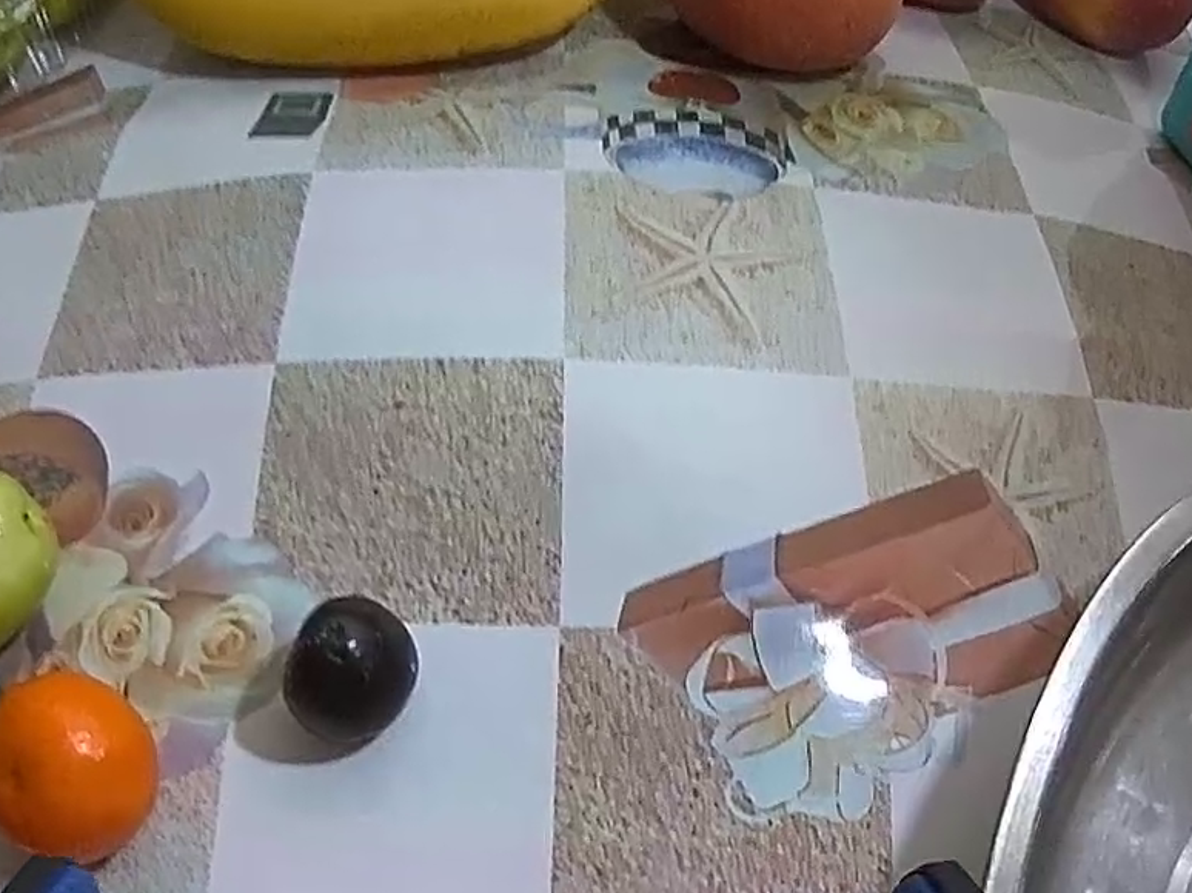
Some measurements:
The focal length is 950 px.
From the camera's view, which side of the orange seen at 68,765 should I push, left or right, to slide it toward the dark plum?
left
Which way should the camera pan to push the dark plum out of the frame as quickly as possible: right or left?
right
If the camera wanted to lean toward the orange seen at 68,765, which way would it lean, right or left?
left
